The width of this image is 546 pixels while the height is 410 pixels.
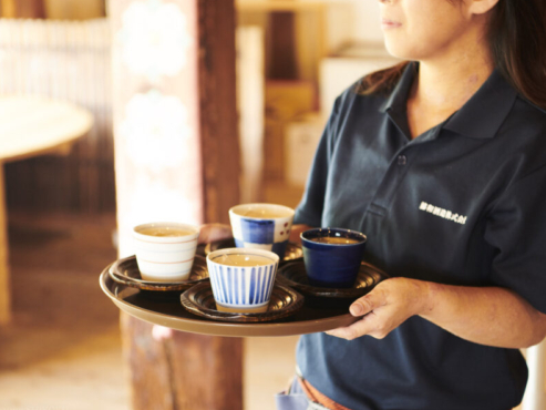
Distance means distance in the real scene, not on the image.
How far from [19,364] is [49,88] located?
5.86 feet

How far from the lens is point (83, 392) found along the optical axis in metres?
2.75

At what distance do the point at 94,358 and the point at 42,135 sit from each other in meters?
1.09

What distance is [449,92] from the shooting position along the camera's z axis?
1213 millimetres

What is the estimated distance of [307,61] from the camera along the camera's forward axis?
21.9 ft

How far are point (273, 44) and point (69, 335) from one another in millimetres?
4114

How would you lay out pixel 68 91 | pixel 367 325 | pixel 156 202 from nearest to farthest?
pixel 367 325 < pixel 156 202 < pixel 68 91

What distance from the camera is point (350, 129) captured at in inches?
51.8

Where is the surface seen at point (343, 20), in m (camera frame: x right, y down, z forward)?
(0.62, -1.63, 6.57)

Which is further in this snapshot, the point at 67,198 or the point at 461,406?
the point at 67,198

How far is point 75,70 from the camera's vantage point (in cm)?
410

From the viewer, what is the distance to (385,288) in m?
1.00

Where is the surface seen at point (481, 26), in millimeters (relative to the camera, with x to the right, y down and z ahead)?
(323, -278, 1164)

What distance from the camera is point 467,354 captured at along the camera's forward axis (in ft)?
3.88

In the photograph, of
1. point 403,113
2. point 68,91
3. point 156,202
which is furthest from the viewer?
point 68,91

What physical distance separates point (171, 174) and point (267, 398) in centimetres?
121

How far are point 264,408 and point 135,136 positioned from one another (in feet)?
4.16

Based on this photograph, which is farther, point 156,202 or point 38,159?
point 38,159

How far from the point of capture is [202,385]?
2003 millimetres

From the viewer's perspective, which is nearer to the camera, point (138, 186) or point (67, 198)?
point (138, 186)

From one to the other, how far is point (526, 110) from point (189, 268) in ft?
1.87

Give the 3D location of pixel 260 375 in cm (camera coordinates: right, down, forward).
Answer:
(-5, 68, 293)

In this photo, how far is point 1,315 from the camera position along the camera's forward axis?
10.6 ft
